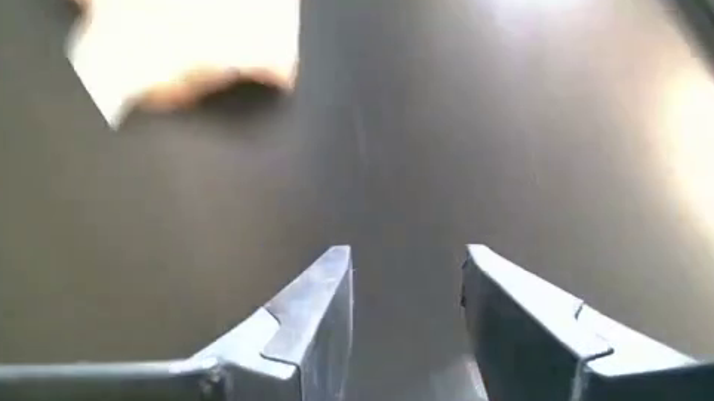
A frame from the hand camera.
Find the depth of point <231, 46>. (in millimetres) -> 246 mm
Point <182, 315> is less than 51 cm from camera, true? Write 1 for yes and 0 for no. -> 1
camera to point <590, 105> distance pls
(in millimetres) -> 325 mm
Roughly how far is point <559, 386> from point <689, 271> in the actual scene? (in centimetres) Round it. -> 31 cm
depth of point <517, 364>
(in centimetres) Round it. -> 8 cm
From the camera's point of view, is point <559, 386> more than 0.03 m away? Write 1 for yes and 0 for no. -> 1
